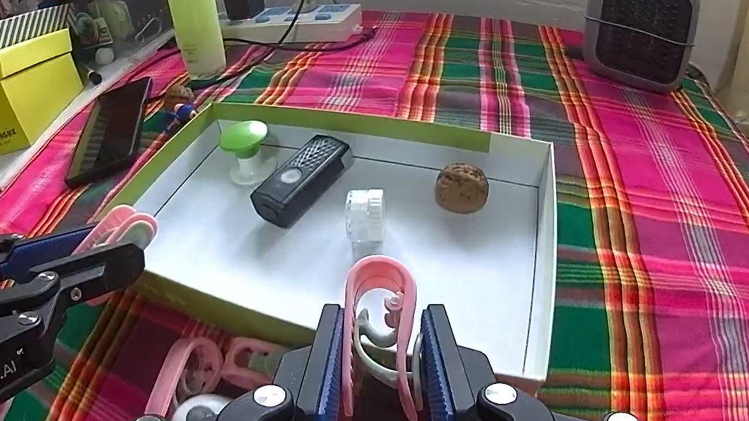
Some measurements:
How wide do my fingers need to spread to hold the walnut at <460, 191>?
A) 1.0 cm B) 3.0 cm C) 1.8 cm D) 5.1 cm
B
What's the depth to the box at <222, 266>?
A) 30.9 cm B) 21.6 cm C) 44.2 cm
B
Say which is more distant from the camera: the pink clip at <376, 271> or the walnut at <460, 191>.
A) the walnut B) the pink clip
A
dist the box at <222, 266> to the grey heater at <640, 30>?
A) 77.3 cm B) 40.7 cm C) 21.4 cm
B
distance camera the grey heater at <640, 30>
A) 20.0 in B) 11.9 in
B
